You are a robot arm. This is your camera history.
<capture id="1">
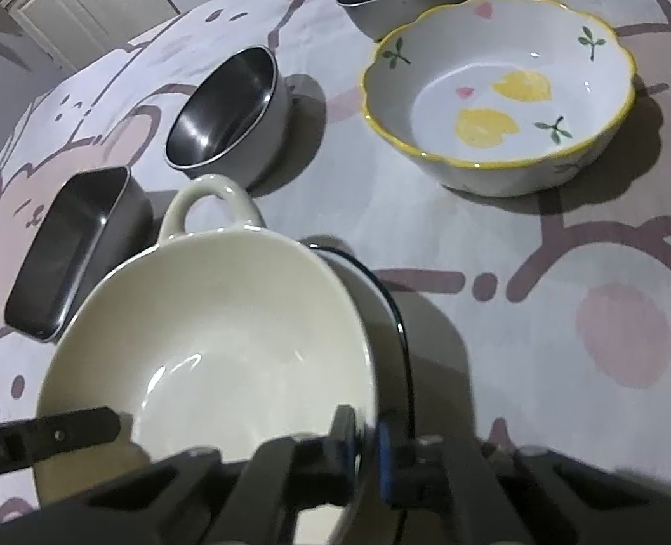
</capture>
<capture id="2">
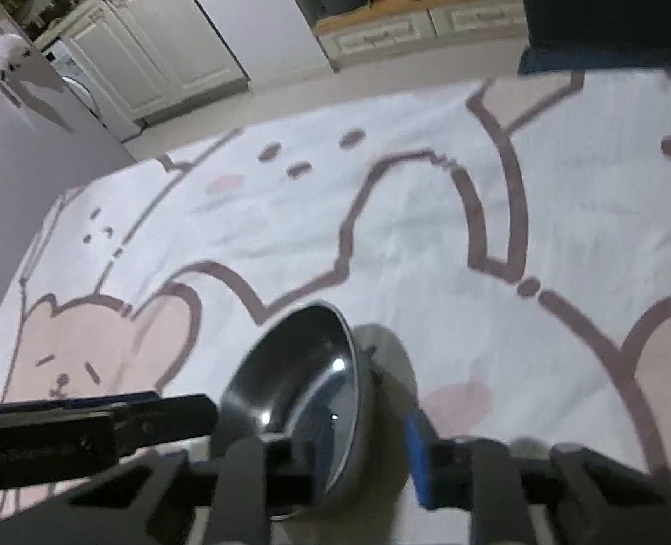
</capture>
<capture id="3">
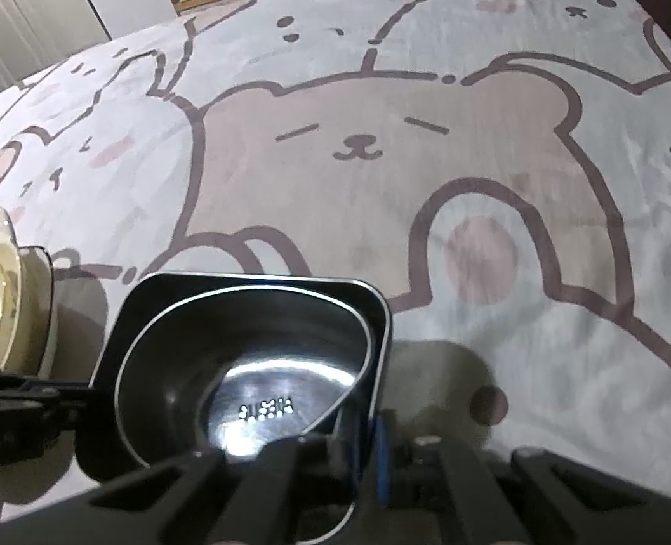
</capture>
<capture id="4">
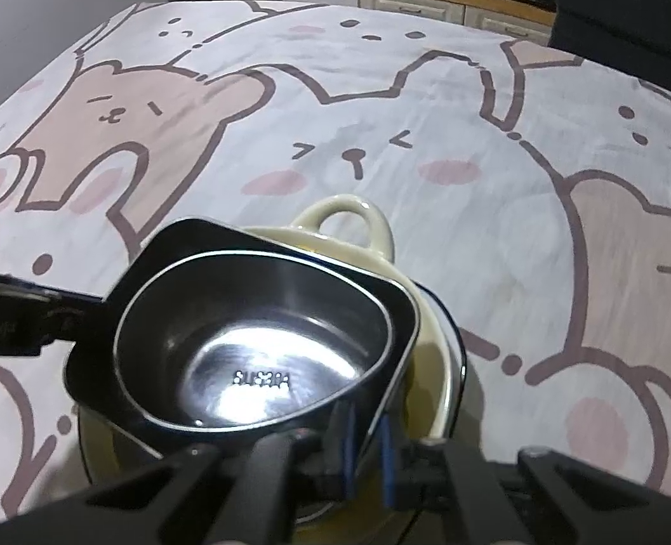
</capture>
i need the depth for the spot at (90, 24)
37.2 inches.
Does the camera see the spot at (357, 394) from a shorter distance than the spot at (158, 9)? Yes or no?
Yes.
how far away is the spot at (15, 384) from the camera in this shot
11.3 inches.
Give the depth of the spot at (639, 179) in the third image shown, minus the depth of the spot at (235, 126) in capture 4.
-6.2 inches.
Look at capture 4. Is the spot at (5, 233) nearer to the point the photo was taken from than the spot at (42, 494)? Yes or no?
No.
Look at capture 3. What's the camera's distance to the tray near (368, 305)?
7.1 inches.
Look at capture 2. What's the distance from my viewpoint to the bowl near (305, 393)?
9.5 inches.
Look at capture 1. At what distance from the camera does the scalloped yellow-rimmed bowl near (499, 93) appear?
10.2 inches.
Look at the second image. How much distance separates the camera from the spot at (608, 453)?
7.5 inches.
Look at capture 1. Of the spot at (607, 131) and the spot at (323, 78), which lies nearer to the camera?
The spot at (607, 131).
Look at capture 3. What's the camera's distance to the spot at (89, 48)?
87.0 inches.
